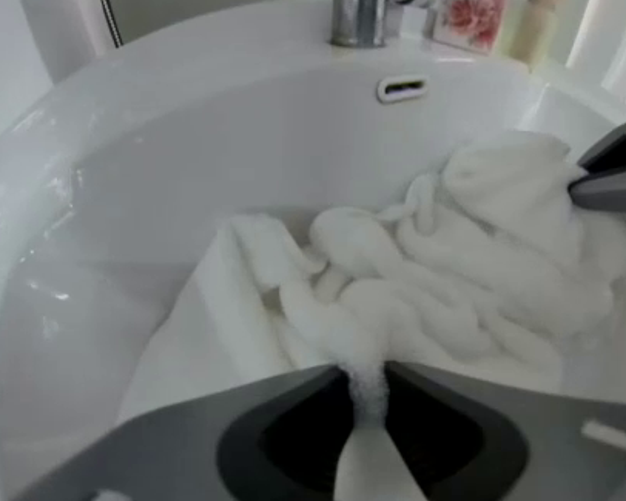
Query: Point x=333, y=117 — depth, in cm? Digits only.
Result: 14.4
Query: How far back from point x=296, y=147 is point x=393, y=199 along the optical axis, in cm? Digits only.
Result: 3.8
Query: From where this photo was taken, how far away is point x=324, y=37, in cm? Digits only.
Result: 15.0
Query: Quick sanity check: point x=210, y=56 more than 28 cm out from the camera? (yes/no)
Result: no
Query: Distance between point x=242, y=247 and point x=210, y=56 please
(Unit: cm) Digits only.
Result: 15.3
Query: How far does the camera sit from point x=238, y=48, in cm? Digits only.
Result: 15.0
